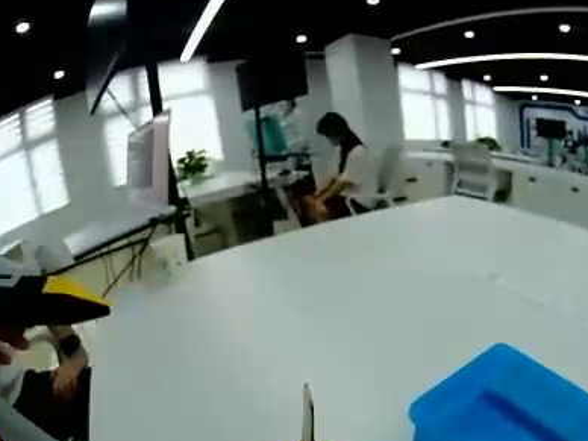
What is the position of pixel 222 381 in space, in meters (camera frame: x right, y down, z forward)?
(-0.077, 0.164, 0.299)

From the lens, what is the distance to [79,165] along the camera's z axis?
371.2cm

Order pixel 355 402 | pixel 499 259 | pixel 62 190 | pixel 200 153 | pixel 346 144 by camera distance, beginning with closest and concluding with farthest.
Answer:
pixel 355 402 → pixel 499 259 → pixel 346 144 → pixel 200 153 → pixel 62 190

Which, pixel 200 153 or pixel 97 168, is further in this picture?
pixel 97 168

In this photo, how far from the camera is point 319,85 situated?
4863 mm

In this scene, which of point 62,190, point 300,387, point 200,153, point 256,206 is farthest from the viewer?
point 62,190

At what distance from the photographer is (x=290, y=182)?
2.329 m

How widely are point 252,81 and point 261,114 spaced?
0.237 m

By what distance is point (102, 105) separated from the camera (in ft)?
12.236

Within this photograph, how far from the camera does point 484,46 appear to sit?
12.925 feet

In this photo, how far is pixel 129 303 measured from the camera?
1.698ft

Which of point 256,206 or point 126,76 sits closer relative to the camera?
point 256,206

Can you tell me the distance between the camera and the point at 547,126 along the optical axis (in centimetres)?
388.7

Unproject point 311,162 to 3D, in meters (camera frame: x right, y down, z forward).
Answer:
(0.136, -0.468, 2.564)

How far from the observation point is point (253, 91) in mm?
1910

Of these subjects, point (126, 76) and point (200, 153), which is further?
point (126, 76)

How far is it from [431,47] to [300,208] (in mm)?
4257

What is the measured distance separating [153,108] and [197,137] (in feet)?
12.504

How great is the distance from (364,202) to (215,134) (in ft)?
9.684

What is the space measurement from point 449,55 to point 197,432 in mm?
6020

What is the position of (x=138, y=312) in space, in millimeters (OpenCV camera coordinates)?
(-263, 143, 478)

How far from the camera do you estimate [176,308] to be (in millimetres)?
476

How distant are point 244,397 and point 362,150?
6.996 ft
